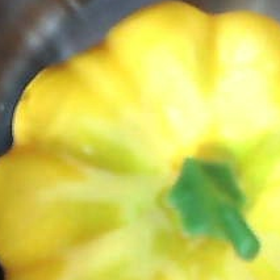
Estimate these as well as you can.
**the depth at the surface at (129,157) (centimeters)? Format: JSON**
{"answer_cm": 9}

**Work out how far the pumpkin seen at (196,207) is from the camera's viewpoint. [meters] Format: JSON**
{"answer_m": 0.09}

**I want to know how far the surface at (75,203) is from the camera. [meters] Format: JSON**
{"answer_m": 0.10}

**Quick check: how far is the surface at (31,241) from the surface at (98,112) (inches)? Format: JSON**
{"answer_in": 1}

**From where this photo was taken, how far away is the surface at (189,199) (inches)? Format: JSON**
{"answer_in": 3}

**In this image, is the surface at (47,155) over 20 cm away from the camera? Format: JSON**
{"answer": false}

